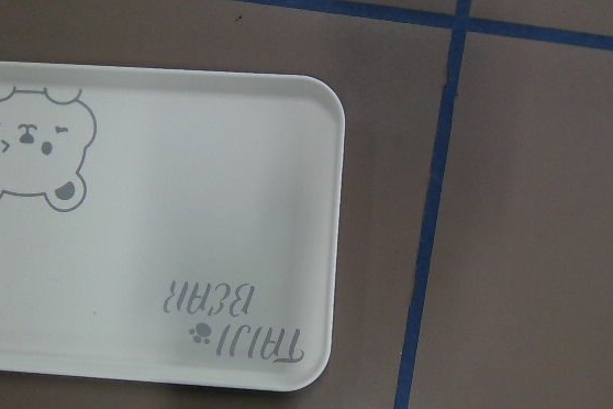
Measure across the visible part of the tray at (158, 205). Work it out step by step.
Physical size ≈ 22.5 cm
Opposite edges: (148, 380), (162, 70)
Apparent size = √((162 - 148)² + (380 - 70)²) = 310 px
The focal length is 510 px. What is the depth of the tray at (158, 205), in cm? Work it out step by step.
Distance from the camera = focal length · physical size / apparent size = 510 · 22.5 / 310 = 37.0 cm
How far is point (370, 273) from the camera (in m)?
0.37
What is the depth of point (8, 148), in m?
0.37
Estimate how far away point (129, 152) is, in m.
0.37
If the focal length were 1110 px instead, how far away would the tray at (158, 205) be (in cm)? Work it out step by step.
Distance from the camera = focal length · physical size / apparent size = 1110 · 22.5 / 310 = 80.6 cm
